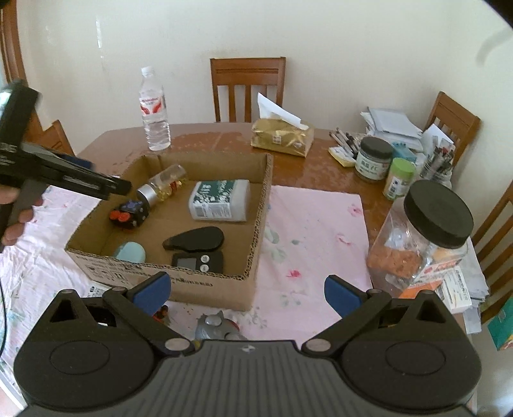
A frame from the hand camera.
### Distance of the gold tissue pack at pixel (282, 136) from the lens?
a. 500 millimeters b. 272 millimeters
a

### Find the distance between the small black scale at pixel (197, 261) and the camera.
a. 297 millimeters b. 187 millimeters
a

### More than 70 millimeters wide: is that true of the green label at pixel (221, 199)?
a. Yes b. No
b

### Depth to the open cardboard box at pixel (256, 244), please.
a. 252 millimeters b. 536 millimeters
a

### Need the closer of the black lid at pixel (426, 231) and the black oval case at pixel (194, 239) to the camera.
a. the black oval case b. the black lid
b

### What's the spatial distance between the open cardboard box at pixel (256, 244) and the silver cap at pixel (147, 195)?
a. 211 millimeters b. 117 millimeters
a

